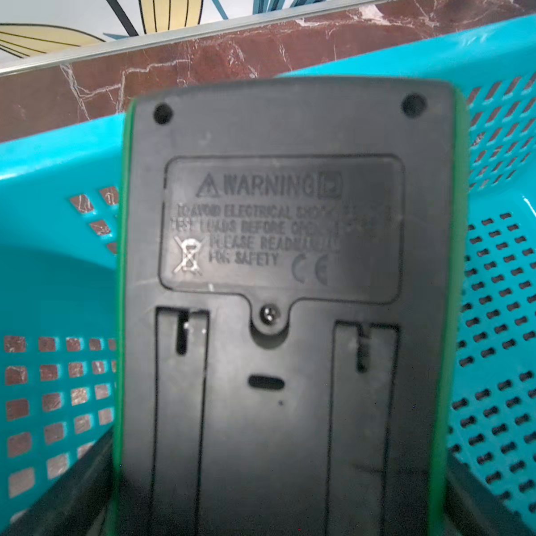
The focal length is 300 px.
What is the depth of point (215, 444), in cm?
6.7
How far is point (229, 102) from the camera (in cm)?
7.2
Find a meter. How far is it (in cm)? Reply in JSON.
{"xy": [282, 278], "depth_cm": 6.8}
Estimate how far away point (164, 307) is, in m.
0.072
